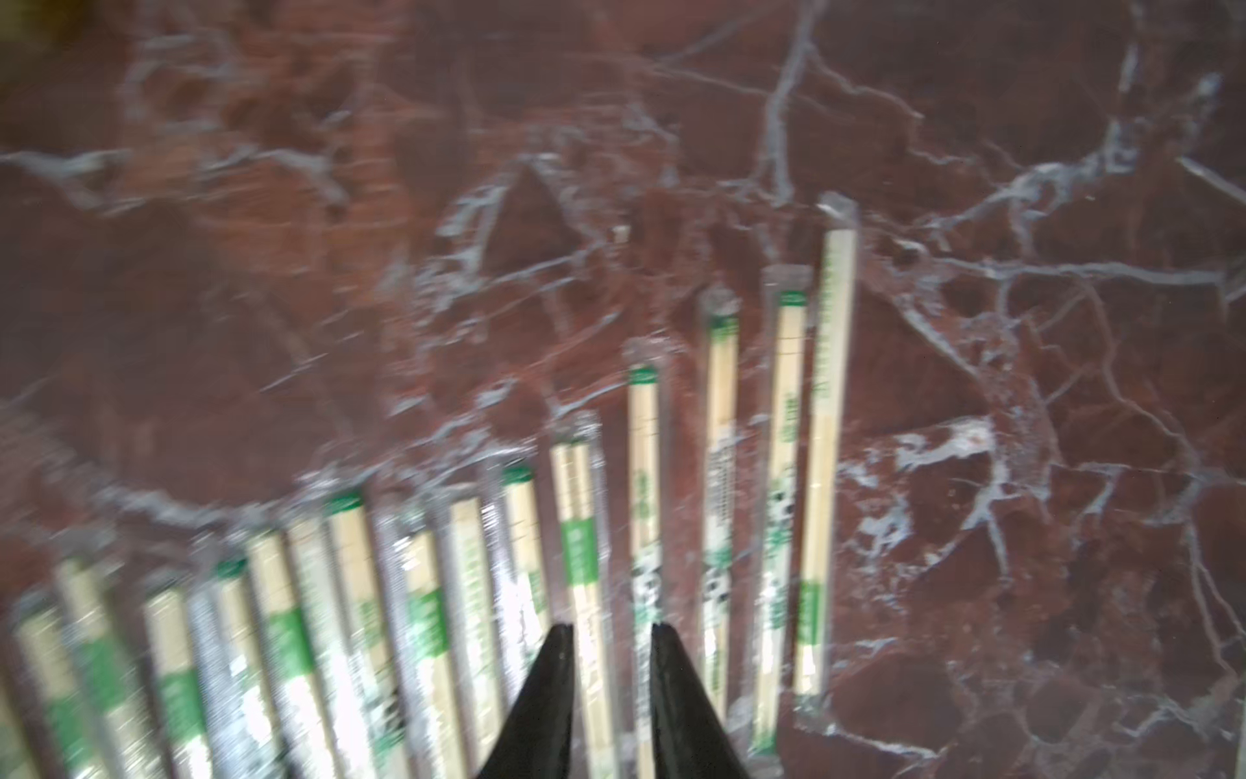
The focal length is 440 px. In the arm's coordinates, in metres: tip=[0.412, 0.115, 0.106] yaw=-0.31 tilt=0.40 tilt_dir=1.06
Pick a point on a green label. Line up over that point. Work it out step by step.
Green label: pixel (577, 531)
Spot straight below the gripper: (593, 502)
Gap right in the image ≈ -0.007 m
Gap up in the image ≈ -0.011 m
Image right, in the arm's axes = (cos(yaw), sin(yaw)) = (cos(-0.31), sin(-0.31)) = (0.952, -0.305)
Image up, in the arm's axes = (-sin(yaw), cos(yaw)) = (0.305, 0.952)
Move = gap right × image right + gap up × image up = -0.007 × (0.952, -0.305) + (-0.011) × (0.305, 0.952) = (-0.010, -0.008) m
Target = tip + move = (0.412, 0.115) + (-0.010, -0.008) = (0.402, 0.107) m
Length of the move = √((-0.010)² + (-0.008)²) = 0.013 m
Lined up before moving (within 0.02 m)? 0.013 < 0.02, so yes
